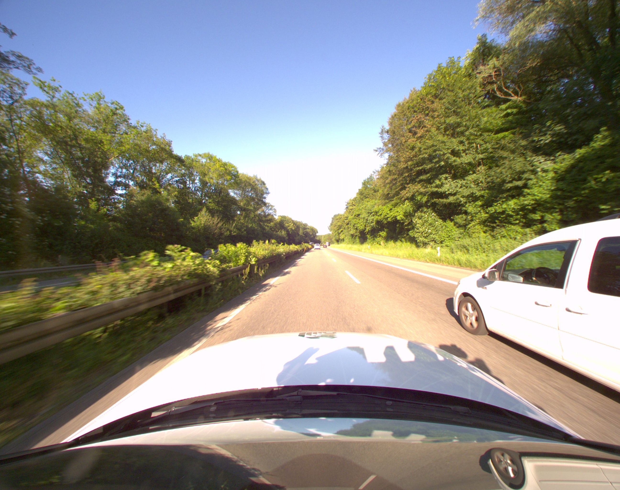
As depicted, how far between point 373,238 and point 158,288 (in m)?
46.9

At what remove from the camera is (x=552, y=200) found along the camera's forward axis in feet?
37.5

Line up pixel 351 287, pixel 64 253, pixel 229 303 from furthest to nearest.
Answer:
pixel 64 253 > pixel 351 287 > pixel 229 303

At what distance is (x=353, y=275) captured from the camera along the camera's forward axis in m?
11.0

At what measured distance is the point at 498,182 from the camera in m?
14.2

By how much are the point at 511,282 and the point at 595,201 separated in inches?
464

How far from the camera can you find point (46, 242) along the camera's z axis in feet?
53.9

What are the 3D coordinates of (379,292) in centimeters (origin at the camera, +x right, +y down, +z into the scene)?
(200, 149, 711)

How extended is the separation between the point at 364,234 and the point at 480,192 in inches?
1613

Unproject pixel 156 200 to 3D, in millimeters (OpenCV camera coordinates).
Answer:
(-19404, -5207, 28546)

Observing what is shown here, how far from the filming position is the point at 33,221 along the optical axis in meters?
16.1

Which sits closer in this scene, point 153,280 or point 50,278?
point 153,280

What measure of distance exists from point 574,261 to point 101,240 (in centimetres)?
2839

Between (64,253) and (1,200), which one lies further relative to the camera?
(64,253)

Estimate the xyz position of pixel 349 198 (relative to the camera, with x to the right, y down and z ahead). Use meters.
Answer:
(11.62, -14.52, 76.25)

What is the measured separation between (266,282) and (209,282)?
3.66 m

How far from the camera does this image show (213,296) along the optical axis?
5931 mm

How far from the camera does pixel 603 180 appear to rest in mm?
9640

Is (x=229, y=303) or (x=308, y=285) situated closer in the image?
(x=229, y=303)

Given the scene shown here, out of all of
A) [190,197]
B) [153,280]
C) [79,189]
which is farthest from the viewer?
[190,197]

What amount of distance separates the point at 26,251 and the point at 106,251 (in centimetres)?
569

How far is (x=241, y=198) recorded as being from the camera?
74.8m

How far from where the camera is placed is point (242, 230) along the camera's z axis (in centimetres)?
5672
